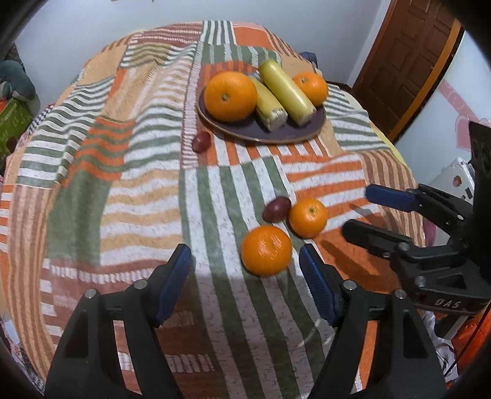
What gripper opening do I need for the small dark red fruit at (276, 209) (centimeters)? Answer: Roughly 1.9 cm.
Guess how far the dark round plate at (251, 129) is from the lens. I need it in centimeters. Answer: Roughly 23.5 cm.
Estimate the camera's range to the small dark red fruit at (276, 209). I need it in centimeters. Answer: Roughly 16.1 cm.
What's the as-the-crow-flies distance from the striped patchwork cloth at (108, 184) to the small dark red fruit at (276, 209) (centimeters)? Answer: Roughly 18.3 cm.
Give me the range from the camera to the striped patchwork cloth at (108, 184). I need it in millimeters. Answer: Roughly 169 mm.
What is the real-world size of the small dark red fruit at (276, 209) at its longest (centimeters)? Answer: Roughly 2.9 cm.
